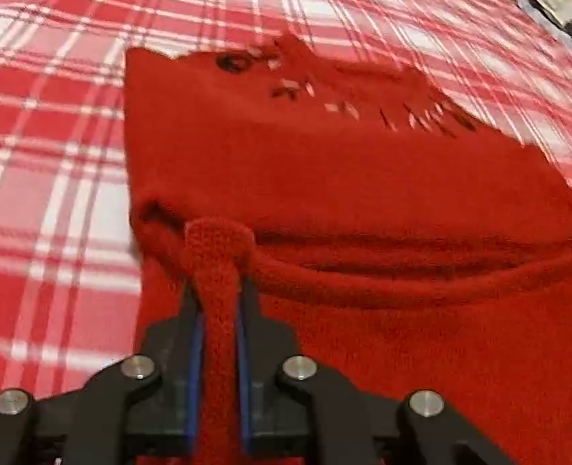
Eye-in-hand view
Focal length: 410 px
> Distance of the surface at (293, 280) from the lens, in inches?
roughly 6.8 in
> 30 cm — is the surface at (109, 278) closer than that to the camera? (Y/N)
Y
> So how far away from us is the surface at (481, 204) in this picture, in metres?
roughly 0.263 m
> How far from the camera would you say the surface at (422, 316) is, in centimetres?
roughly 19.6 cm
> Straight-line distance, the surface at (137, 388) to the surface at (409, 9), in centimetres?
roughly 63.6 cm
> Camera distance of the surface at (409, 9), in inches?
roughly 21.5 in
